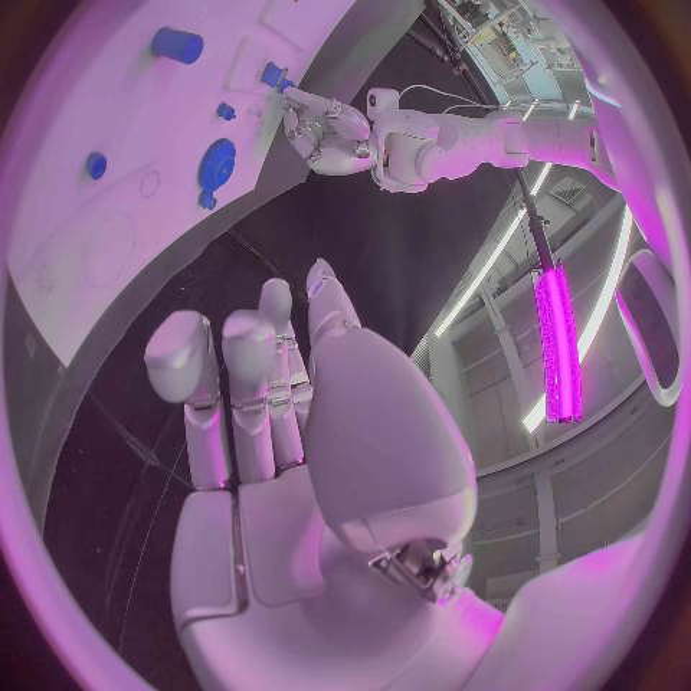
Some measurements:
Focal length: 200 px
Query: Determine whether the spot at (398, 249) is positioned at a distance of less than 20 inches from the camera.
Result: No
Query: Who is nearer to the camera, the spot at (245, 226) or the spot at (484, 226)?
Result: It looks like the spot at (245, 226) is nearer.
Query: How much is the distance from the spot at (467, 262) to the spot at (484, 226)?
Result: They're about 10.0 inches apart.
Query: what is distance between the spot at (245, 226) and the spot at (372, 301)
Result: About 32.2 inches.
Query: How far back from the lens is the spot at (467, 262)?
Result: Roughly 44.9 inches.
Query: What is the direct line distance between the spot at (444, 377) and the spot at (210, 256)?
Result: Estimated: 94.5 inches.
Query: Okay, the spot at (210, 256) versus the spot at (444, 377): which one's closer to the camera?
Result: It's the spot at (210, 256).
